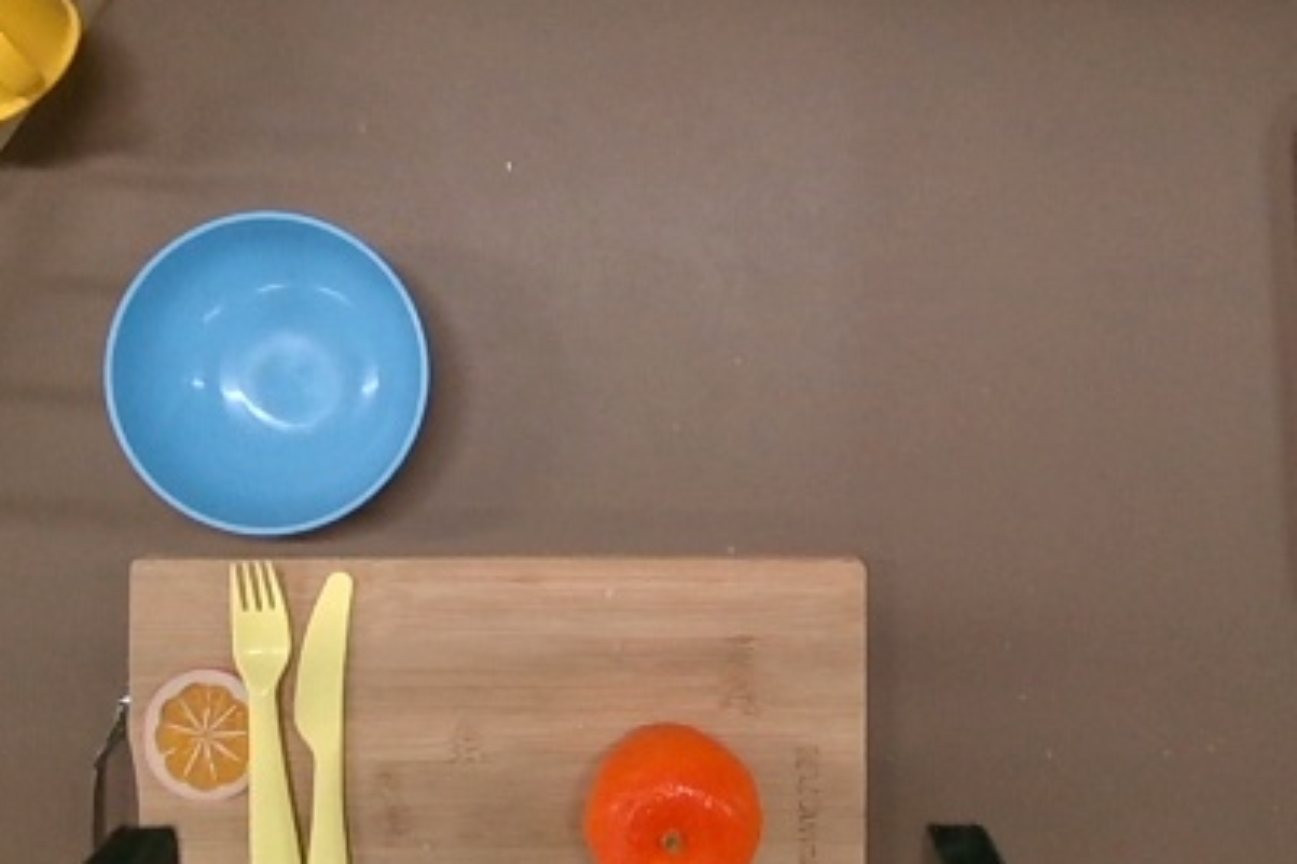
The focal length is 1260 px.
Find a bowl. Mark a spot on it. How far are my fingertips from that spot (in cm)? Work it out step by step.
Where the fingertips would meet: at (555, 854), depth ≈ 16.4 cm
Bowl: at (270, 351), depth ≈ 55.3 cm
Ahead = object depth - fingertip depth = 55.3 - 16.4 = 38.9 cm
Right of the fingertips ≈ -15.1 cm
Down from the fingertips ≈ -7.5 cm
Distance = √(ahead² + right² + down²) = √(38.9² + (-15.1)² + (-7.5)²) = 42.4 cm
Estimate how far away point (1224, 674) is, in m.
0.574
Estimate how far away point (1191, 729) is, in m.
0.573
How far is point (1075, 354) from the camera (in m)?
0.577
